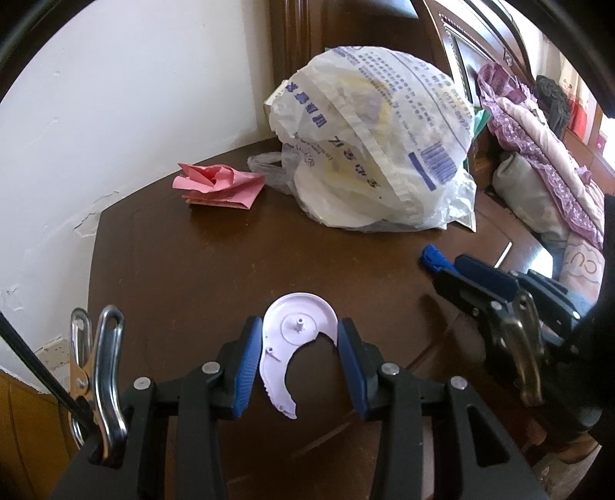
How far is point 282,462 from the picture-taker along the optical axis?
8.6cm

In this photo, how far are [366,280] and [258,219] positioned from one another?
103 mm

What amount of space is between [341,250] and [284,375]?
97 millimetres

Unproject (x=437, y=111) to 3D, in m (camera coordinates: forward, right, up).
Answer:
(0.119, 0.099, 0.106)

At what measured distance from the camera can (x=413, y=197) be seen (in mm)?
142

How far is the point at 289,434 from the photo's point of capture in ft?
0.317

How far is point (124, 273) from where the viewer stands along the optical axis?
0.167 metres

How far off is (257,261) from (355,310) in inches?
3.02

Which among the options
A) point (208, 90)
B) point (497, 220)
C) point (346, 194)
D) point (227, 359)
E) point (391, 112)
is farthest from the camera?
point (208, 90)

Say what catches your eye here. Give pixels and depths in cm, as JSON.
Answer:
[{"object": "broken white plastic disc", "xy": [296, 335], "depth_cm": 12.7}, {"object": "wooden table", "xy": [192, 269], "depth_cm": 16.6}]

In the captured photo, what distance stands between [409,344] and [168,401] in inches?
5.01

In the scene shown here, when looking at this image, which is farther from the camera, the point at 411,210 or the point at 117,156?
the point at 117,156

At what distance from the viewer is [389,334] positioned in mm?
129

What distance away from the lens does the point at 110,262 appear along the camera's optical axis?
177 millimetres

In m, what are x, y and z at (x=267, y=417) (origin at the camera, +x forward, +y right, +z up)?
(0.103, -0.015, -0.080)

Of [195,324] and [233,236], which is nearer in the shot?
[195,324]

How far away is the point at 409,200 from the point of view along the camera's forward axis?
0.472 ft

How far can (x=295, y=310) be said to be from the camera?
0.436 feet
